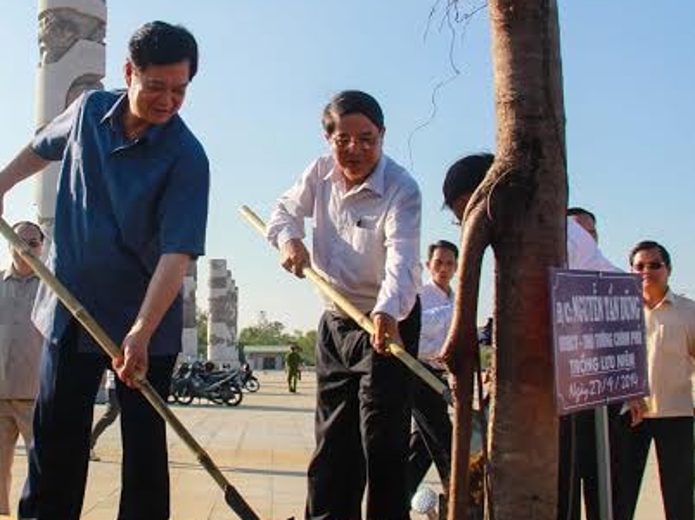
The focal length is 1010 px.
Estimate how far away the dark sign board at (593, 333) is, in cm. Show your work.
Opposite edges: (595, 271), (603, 406)
Real span ~ 25.7 cm
Span in pixels = sqrt((603 - 595)**2 + (406 - 271)**2) = 135 px
Distance from the camera = focal length * real span / span in pixels = 1010 * 25.7 / 135 = 192.3 cm
